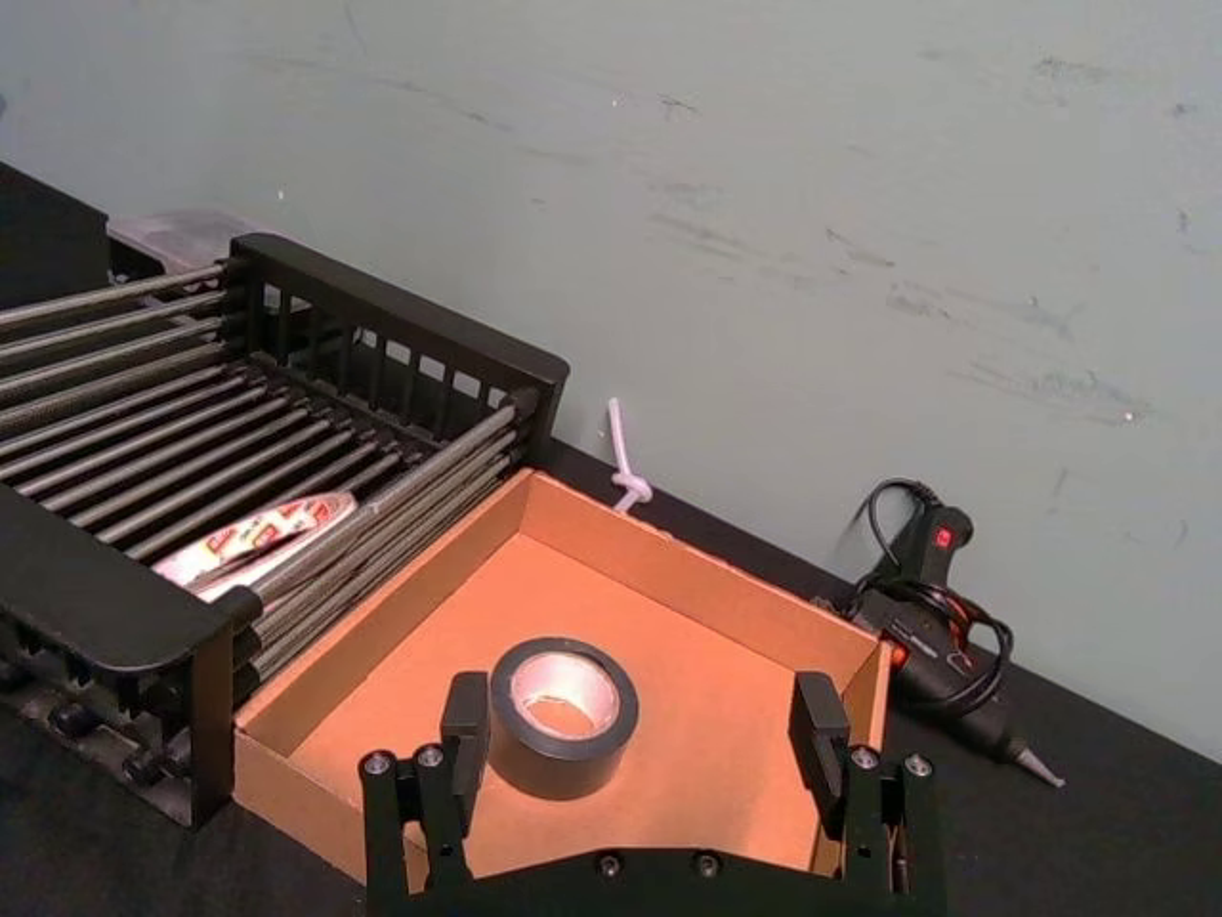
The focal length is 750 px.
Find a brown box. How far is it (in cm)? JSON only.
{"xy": [711, 640], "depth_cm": 38.0}
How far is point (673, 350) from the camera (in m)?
0.460
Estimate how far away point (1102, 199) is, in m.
0.342
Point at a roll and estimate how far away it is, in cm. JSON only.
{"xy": [566, 707], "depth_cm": 31.7}
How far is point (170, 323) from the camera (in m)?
0.419
